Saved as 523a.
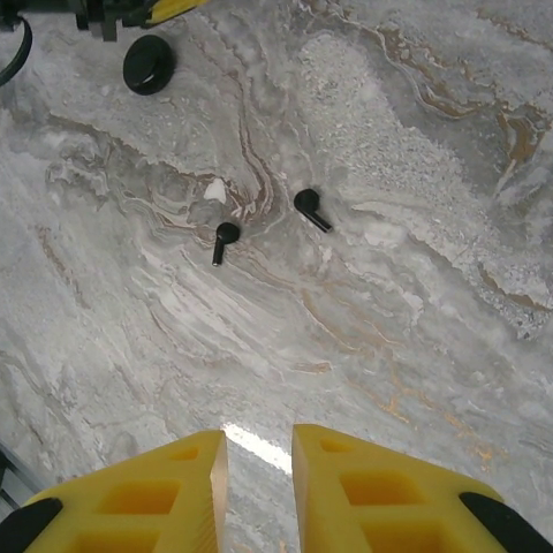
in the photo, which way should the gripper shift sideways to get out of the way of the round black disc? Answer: right
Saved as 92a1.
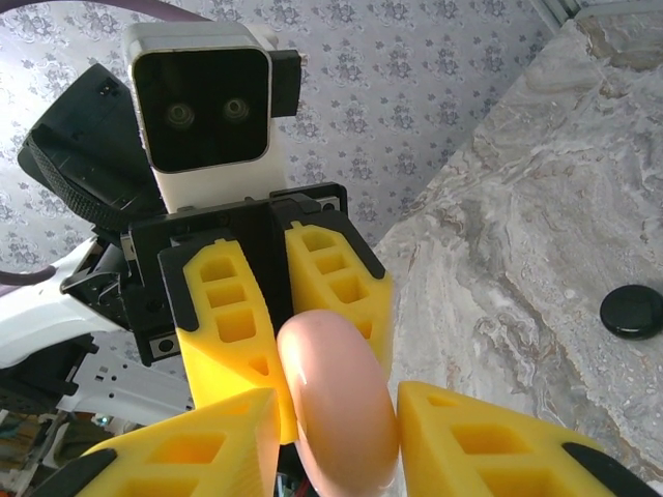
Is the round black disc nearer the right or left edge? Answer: right
